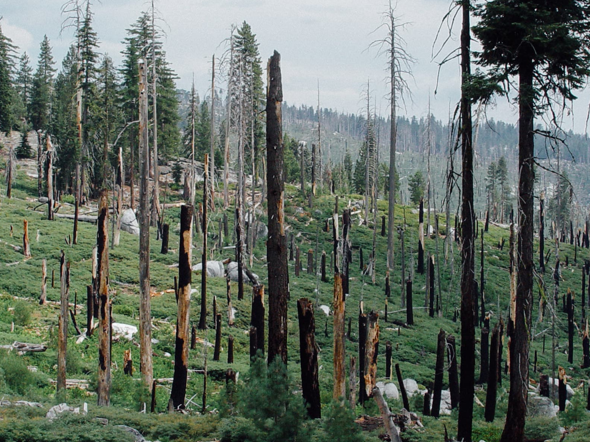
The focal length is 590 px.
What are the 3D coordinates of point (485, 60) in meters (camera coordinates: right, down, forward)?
(3.73, -3.13, 11.27)

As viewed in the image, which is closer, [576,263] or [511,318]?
[511,318]

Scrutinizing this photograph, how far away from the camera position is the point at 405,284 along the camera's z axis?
44110 millimetres

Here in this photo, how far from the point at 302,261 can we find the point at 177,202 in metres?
13.1

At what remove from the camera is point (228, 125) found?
41513mm

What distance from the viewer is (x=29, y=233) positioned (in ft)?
127

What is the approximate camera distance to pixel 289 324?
33.7 metres

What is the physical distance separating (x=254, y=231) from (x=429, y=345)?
1756 centimetres

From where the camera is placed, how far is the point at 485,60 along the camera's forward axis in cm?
1125

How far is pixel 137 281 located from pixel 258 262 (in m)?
12.2

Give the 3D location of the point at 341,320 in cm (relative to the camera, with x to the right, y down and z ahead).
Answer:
(126, 266, 1579)

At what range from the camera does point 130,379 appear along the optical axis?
835 inches

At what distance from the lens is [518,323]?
10.9 metres

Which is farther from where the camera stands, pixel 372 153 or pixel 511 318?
pixel 372 153

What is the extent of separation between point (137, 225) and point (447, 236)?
76.8 feet

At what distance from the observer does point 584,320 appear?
38535 mm

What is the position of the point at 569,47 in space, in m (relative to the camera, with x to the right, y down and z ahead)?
(4.89, -3.10, 10.21)

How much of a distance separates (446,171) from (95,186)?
46100 mm

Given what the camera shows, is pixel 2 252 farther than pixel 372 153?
No

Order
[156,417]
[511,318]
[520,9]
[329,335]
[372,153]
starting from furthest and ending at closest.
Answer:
[372,153] > [329,335] > [511,318] > [156,417] > [520,9]

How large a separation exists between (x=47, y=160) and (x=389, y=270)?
27401mm

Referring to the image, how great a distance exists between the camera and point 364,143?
70.0 metres

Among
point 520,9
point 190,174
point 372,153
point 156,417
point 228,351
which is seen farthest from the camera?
point 372,153
